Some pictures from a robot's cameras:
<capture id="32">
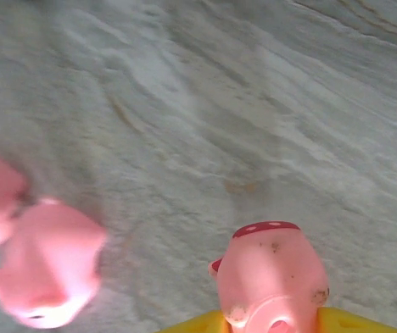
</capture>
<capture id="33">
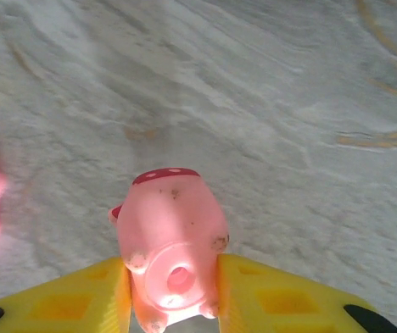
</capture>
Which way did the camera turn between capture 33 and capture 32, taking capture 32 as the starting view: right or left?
Right.
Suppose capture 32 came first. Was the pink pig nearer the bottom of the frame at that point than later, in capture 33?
Yes.
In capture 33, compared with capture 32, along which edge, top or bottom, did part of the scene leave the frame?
Top.
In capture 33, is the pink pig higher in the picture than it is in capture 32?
Yes.
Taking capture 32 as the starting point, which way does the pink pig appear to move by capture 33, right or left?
Left.
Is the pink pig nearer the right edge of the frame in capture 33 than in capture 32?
No.
